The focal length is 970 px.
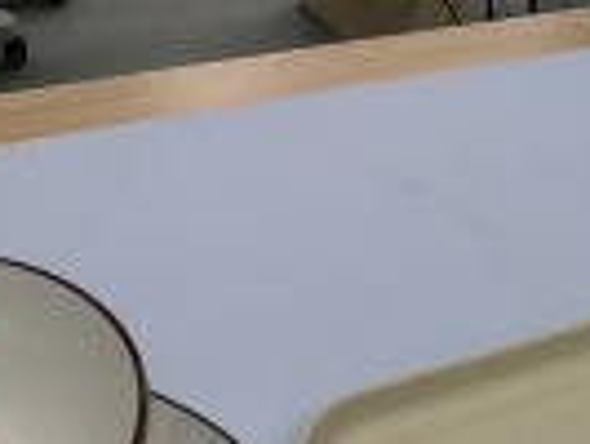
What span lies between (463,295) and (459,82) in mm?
190

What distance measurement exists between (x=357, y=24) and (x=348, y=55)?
5.043ft

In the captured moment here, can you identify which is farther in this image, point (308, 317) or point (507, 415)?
point (308, 317)

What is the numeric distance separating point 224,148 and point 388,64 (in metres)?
0.16

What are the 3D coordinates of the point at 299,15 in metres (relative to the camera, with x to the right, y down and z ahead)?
(0.005, -0.449, 2.182)

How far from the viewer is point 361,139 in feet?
1.49

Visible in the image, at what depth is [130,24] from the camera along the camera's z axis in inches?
81.47

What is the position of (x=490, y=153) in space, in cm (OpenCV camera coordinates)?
(8.8, -3.0, 45.0)

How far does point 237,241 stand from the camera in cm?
37.5

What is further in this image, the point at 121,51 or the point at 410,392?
the point at 121,51

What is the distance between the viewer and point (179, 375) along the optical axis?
30.6cm

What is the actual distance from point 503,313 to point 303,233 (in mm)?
84

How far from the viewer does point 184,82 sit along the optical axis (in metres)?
0.53

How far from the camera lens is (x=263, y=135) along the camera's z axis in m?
0.45

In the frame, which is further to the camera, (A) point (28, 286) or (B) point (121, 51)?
(B) point (121, 51)

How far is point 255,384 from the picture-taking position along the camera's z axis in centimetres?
30.6

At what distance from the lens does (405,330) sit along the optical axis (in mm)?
334

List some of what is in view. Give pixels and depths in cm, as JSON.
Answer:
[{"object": "bowl", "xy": [28, 388], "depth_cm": 23.2}]
